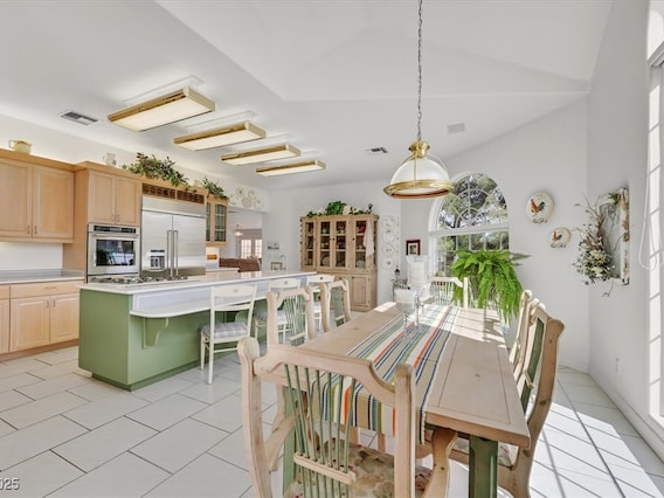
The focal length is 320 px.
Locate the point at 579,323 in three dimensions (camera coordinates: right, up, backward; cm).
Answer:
(256, -77, -338)

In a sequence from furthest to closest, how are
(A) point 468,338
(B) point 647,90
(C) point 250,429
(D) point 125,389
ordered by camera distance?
(D) point 125,389
(B) point 647,90
(A) point 468,338
(C) point 250,429

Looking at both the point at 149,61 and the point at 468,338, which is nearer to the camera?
the point at 468,338

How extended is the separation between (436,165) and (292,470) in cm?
191

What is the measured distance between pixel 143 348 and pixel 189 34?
252cm

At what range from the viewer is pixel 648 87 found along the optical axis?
218 centimetres

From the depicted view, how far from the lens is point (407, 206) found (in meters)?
6.10

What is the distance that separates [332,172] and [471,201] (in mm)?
2491

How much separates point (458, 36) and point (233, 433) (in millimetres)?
3708

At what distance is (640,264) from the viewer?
7.49ft

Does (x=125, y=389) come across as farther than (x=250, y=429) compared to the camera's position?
Yes

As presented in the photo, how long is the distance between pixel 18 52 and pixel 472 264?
4.86 m

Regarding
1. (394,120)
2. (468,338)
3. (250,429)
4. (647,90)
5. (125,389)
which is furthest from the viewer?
(394,120)

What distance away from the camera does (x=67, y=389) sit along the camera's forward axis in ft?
8.92

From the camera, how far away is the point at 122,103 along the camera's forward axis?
10.8 feet

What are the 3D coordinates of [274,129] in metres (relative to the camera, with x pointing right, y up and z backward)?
(-0.72, 1.47, -3.94)

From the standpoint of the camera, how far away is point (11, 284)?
340 centimetres

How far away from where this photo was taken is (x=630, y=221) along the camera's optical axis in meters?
2.42

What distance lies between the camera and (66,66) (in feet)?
8.63

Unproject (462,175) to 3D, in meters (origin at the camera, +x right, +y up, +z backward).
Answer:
(2.00, 1.12, -4.98)

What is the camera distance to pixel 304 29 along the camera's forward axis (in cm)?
286

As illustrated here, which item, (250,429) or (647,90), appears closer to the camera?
(250,429)

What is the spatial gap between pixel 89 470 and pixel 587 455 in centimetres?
289
